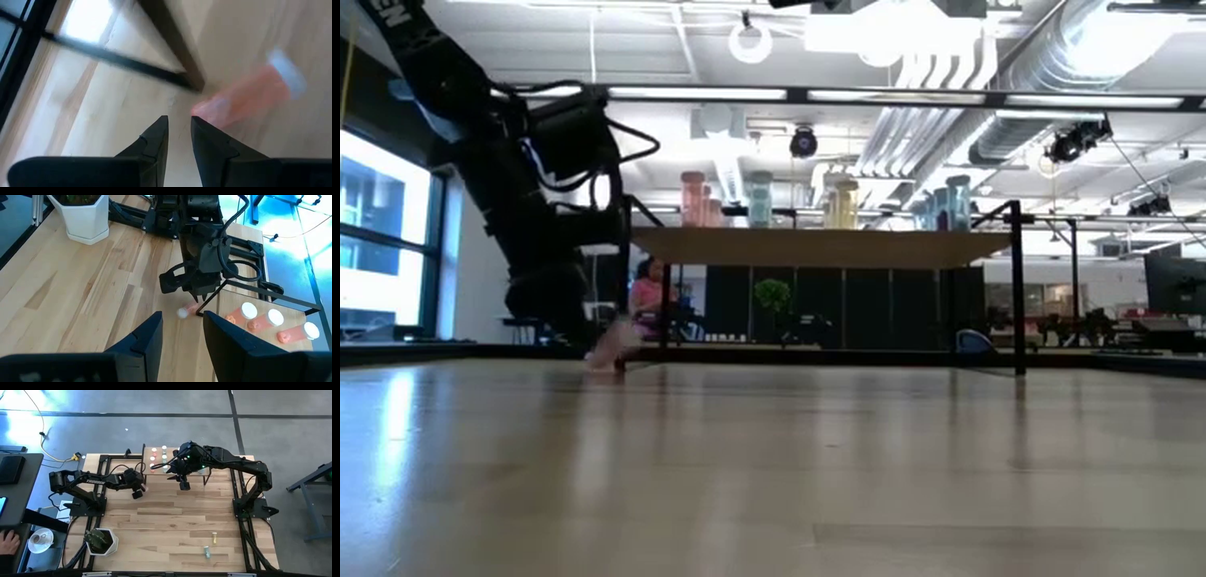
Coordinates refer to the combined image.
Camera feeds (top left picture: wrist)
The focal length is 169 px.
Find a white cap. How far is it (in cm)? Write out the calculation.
Location: (285, 78)
Opposite edges: (273, 50), (301, 92)
Size in the image = √((301 - 273)² + (92 - 50)²) = 50 px
Physical size ≈ 3.4 cm
Distance from the camera = focal length × physical size / size in the image = 169 × 3.4 / 50 = 11.5 cm
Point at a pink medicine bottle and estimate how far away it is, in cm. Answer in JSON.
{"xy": [243, 96], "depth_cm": 11.8}
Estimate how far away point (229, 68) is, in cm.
12.4
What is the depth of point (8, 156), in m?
0.181
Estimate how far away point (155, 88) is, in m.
0.140
